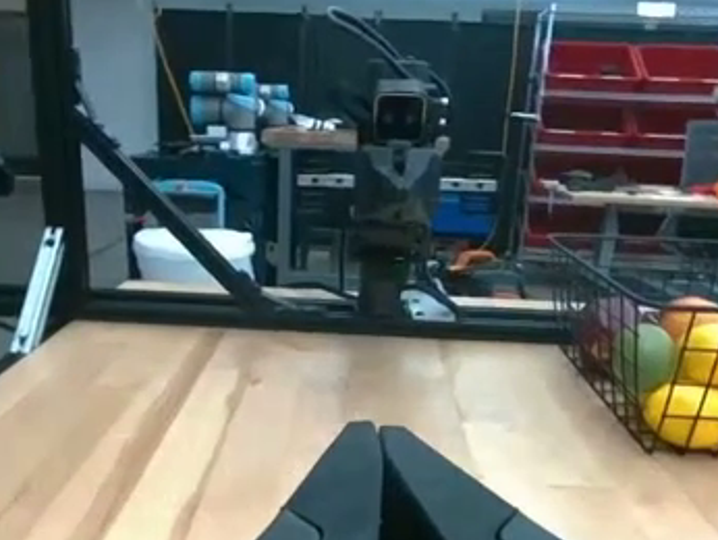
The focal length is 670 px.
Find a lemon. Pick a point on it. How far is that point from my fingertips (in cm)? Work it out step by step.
Where the fingertips would meet: pixel (382, 450), depth ≈ 10.9 cm
Lemon: pixel (689, 412), depth ≈ 50.6 cm
Ahead = object depth - fingertip depth = 50.6 - 10.9 = 39.7 cm
Right of the fingertips ≈ 27.3 cm
Down from the fingertips ≈ 3.9 cm
Distance = √(ahead² + right² + down²) = √(39.7² + 27.3² + 3.9²) = 48.3 cm
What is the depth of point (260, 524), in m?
0.415
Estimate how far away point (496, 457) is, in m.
0.507
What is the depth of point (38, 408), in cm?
55.8
